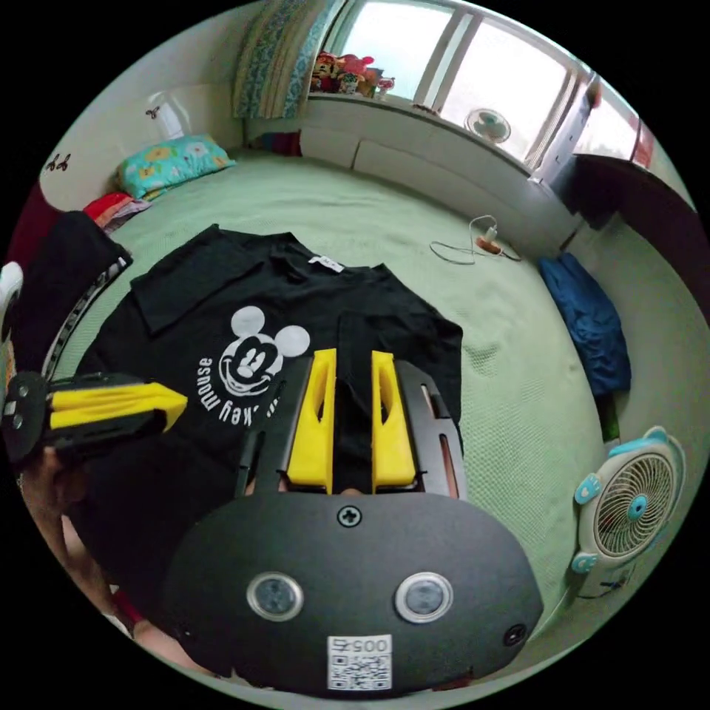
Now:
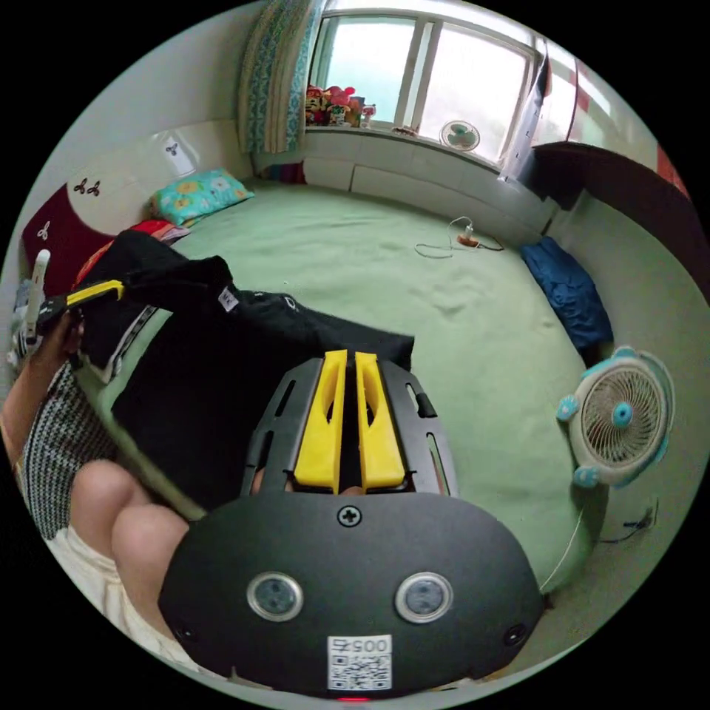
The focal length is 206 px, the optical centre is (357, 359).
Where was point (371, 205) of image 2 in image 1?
[375, 186]
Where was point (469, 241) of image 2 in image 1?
[490, 246]
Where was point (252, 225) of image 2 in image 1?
[220, 197]
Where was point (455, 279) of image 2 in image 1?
[482, 298]
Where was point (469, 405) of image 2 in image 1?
[494, 512]
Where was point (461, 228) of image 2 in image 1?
[480, 229]
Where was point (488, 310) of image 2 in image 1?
[520, 349]
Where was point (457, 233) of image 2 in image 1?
[476, 233]
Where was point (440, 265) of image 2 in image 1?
[462, 275]
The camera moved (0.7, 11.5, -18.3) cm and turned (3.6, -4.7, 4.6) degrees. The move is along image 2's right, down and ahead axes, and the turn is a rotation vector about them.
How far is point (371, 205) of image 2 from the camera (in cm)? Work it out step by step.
In image 1: (375, 186)
Lens distortion: too large to triangulate
Depth ≈ 99.5 cm
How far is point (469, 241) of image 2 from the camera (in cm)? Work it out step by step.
In image 1: (490, 246)
Lens distortion: too large to triangulate
Depth ≈ 82.1 cm
